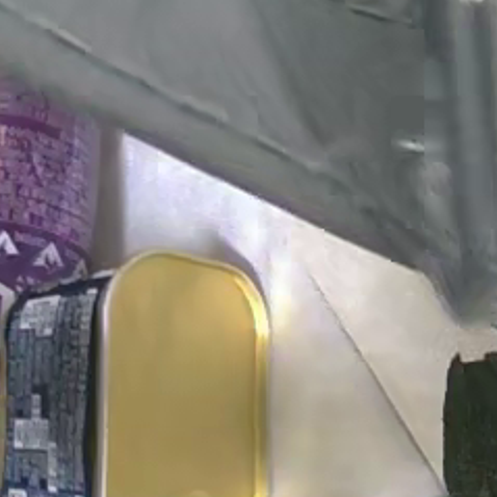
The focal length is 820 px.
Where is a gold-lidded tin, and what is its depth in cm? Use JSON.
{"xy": [134, 493], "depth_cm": 20.1}
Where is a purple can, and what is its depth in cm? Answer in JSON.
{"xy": [5, 167], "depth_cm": 23.8}
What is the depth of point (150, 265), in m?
0.218
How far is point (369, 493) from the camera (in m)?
0.250
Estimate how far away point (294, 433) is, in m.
0.257
